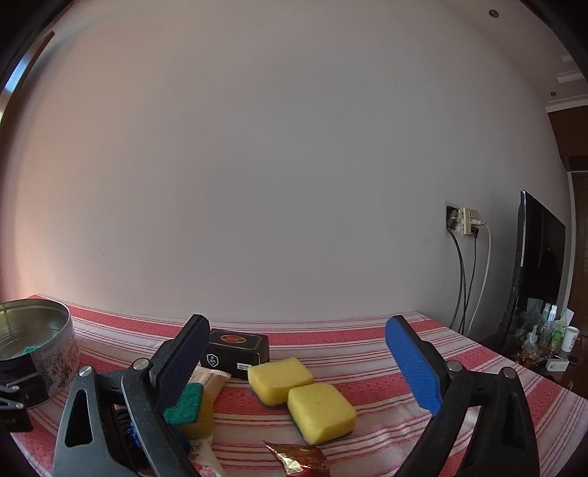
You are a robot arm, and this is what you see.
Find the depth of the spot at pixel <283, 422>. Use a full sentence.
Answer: The spot at pixel <283, 422> has a depth from the camera of 19.1 centimetres.
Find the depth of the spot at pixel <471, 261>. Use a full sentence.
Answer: The spot at pixel <471, 261> has a depth from the camera of 57.9 centimetres.
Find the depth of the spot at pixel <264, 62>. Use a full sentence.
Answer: The spot at pixel <264, 62> has a depth from the camera of 39.7 centimetres.
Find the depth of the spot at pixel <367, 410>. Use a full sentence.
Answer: The spot at pixel <367, 410> has a depth from the camera of 20.6 centimetres.
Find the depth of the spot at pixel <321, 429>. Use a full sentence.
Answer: The spot at pixel <321, 429> has a depth from the camera of 15.7 centimetres.
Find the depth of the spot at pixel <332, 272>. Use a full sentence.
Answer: The spot at pixel <332, 272> has a depth from the camera of 48.7 centimetres.
